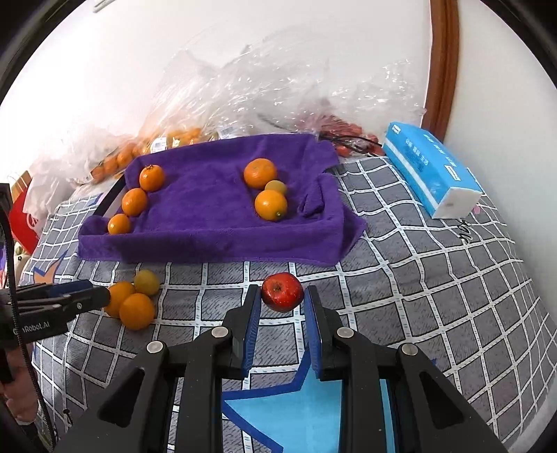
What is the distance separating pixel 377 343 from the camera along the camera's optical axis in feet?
0.46

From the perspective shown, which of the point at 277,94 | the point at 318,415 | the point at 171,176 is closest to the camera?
the point at 318,415

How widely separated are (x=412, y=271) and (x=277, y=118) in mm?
305

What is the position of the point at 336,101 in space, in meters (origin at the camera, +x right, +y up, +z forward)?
(0.108, 0.277, 0.365)

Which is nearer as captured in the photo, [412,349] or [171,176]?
[412,349]

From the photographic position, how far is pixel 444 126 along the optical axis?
0.38 metres

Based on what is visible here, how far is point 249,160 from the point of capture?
304 mm

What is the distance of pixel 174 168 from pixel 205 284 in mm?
238

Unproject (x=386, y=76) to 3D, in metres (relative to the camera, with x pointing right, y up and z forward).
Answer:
(0.201, 0.312, 0.294)

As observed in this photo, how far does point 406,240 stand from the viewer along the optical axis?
19.5 cm

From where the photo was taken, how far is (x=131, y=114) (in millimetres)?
377

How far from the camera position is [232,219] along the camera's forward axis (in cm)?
23.6

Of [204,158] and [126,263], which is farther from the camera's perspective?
[204,158]

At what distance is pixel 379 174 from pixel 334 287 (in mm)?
189

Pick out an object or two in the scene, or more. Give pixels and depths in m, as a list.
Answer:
- red fruit (282, 292): 0.109 m

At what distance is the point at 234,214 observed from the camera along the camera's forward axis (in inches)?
9.48

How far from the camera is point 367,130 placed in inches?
13.49

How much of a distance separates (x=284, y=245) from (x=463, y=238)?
0.21m
